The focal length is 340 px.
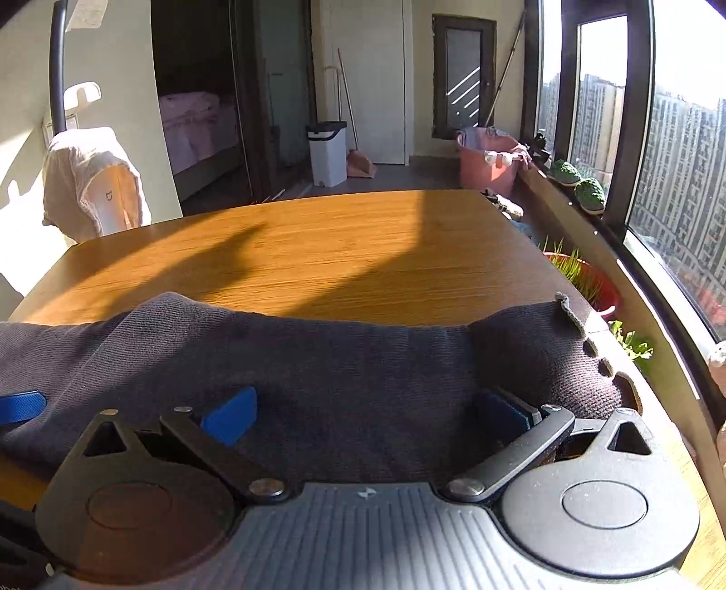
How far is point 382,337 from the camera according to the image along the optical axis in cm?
18.8

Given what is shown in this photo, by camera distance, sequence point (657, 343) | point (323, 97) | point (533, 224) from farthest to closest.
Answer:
point (323, 97) → point (533, 224) → point (657, 343)

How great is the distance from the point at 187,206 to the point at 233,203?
29.7 cm

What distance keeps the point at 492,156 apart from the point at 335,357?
5.923 feet

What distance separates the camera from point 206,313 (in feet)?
0.675

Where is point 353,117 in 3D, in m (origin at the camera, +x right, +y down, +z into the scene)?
(-0.096, -1.347, 2.122)

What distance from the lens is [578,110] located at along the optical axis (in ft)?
4.177

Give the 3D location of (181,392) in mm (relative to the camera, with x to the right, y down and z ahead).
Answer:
(-98, 44, 157)

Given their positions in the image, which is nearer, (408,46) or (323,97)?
(408,46)

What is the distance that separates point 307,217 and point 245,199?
5.203 feet

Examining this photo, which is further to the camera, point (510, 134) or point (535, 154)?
point (510, 134)

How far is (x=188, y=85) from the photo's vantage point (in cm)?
142.6

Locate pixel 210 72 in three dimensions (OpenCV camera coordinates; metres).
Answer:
(-0.872, -1.312, 1.393)

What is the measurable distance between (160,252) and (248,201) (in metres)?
1.544

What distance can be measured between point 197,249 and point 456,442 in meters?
0.294

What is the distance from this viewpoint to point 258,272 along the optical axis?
0.266 m

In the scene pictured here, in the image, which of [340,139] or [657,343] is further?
[340,139]

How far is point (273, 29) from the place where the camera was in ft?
5.002

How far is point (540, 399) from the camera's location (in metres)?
0.121

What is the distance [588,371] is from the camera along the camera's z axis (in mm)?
120

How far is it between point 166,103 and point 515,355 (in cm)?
199.3

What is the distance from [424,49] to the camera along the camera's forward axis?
5.936 ft

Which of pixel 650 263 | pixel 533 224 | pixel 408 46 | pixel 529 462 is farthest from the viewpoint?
pixel 408 46
